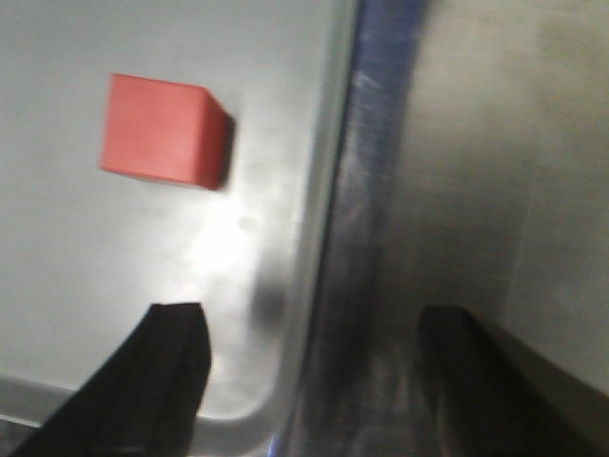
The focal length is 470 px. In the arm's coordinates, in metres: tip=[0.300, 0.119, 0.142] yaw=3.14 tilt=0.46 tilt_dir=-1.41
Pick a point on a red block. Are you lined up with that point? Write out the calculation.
Red block: pixel (166, 128)
Spot straight below the gripper: (316, 299)
Error right in the picture ≈ -0.052 m
Error up in the picture ≈ 0.062 m
Picture right, in the arm's axes = (cos(yaw), sin(yaw)) = (cos(3.14), sin(3.14)) = (-1.000, 0.002)
Picture up, in the arm's axes = (-sin(yaw), cos(yaw)) = (-0.002, -1.000)
Move = error right * picture right + error up * picture up = -0.052 * (-1.000, 0.002) + 0.062 * (-0.002, -1.000) = (0.052, -0.062) m
Target = tip + move = (0.300, 0.119) + (0.052, -0.062) = (0.352, 0.057) m
Length of the move = sqrt(0.052^2 + (-0.062)^2) = 0.081 m
Lined up (within 0.02 m)? 0.081 >= 0.02, so no
